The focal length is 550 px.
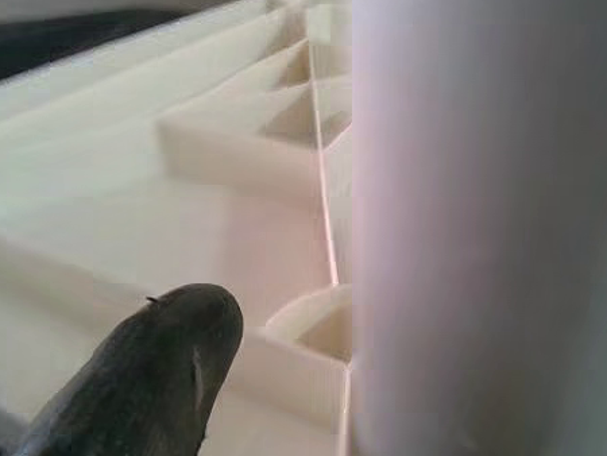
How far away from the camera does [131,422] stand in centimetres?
6.4

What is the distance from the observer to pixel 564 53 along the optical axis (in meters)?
0.059

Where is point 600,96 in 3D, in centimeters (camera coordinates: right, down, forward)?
(3.3, -1.5, 5.8)

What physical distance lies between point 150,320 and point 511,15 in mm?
62

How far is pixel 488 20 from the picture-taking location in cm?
6.5

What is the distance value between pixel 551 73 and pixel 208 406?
65 millimetres

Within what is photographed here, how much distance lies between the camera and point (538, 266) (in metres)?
0.067

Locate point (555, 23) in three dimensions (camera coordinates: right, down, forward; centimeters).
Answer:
(2.8, -2.3, 5.9)

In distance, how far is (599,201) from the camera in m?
0.062

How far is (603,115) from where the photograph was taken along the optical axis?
59 millimetres

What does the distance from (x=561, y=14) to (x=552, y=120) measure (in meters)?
0.012

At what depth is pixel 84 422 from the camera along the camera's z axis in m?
0.062

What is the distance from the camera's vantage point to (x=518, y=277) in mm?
69

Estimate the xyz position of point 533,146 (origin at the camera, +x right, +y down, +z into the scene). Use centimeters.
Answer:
(2.8, -1.0, 6.5)

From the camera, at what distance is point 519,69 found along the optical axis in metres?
0.063
